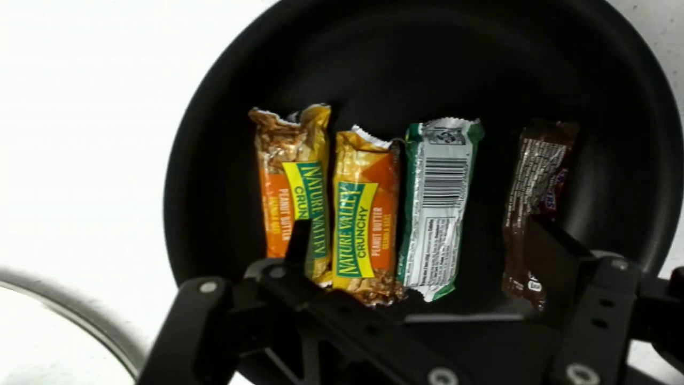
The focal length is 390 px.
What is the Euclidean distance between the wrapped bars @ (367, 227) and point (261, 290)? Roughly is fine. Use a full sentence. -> Going straight from the wrapped bars @ (367, 227) to point (261, 290) covers 0.13m.
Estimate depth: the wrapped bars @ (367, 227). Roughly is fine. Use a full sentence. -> The wrapped bars @ (367, 227) lies at roughly 0.24m from the camera.
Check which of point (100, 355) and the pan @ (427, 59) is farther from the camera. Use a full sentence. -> Between point (100, 355) and the pan @ (427, 59), the more distant from the lens is point (100, 355).
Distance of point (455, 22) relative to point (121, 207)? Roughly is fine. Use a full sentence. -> The real-world distance between point (121, 207) and point (455, 22) is approximately 0.24m.
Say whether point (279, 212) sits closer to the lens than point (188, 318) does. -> No
